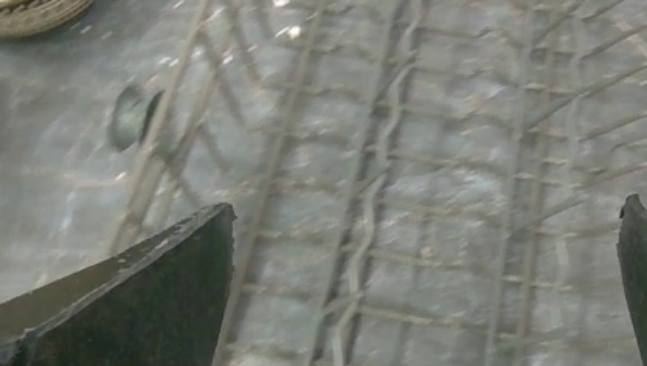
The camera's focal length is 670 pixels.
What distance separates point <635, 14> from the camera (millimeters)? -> 394mm
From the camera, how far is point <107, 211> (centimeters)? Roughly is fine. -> 38cm
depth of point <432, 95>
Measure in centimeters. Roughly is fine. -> 38cm
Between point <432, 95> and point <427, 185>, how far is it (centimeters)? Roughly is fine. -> 6cm
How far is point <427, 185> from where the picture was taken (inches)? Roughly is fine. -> 14in
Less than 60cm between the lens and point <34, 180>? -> yes
